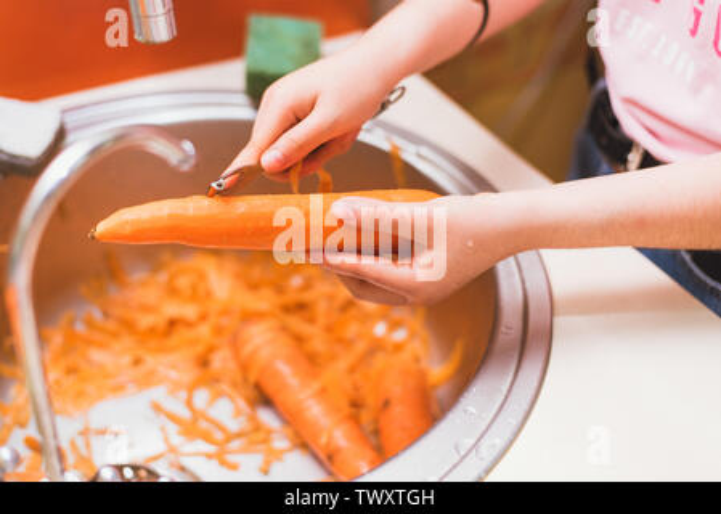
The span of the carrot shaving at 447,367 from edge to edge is 11 mm.
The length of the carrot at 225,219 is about 230 mm.
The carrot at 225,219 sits 669 mm from the camera.
